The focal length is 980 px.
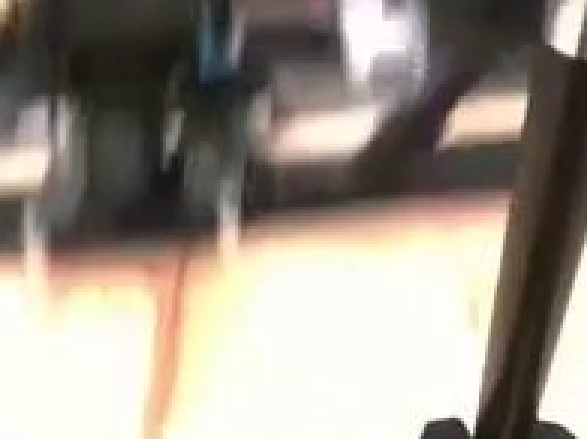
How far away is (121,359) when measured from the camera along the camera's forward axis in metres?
0.452

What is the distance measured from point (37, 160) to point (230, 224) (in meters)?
0.177

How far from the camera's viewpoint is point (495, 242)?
520mm

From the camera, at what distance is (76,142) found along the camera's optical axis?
0.573m

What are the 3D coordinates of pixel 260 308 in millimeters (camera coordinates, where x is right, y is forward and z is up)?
(-15, 481, -44)

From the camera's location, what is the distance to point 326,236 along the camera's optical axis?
555 mm

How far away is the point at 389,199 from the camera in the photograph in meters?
0.576

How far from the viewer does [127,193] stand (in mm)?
575

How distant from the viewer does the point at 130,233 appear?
56.4 centimetres

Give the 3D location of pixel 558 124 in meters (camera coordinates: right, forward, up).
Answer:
(0.021, 0.076, 0.007)

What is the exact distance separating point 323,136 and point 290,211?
76 millimetres

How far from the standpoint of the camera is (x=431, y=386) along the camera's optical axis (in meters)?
0.397

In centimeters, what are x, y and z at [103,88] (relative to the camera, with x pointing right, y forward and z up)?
(-10.1, 56.1, 7.1)

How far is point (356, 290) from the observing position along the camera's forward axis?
1.594 ft
